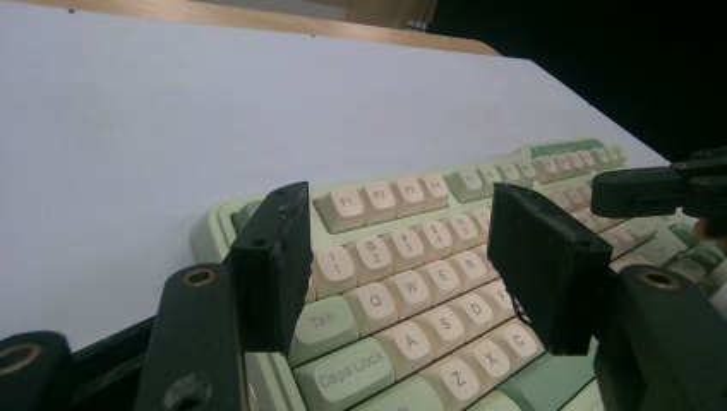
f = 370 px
Operator: What's the camera's distance to the point at (309, 91)?
1. 30.1 centimetres
2. 15.0 centimetres
3. 7.5 centimetres
4. 60.1 centimetres
Robot: 1.
Operator: What's the camera's distance to the keyboard at (410, 290)?
1. 7.9 centimetres
2. 2.1 centimetres
3. 4.1 centimetres
4. 15.2 centimetres
Robot: 4.
Operator: What's the camera's distance to the point at (535, 204)?
1. 5.3 centimetres
2. 8.6 centimetres
Robot: 2.
Operator: What's the camera's distance to the point at (83, 384)?
1. 3.1 centimetres
2. 5.7 centimetres
Robot: 2.
Operator: What's the camera's distance to the point at (38, 28)?
1. 11.0 centimetres
2. 16.4 centimetres
3. 24.4 centimetres
Robot: 3.
Operator: What's the camera's distance to the point at (36, 129)?
1. 29.0 centimetres
2. 18.6 centimetres
Robot: 2.
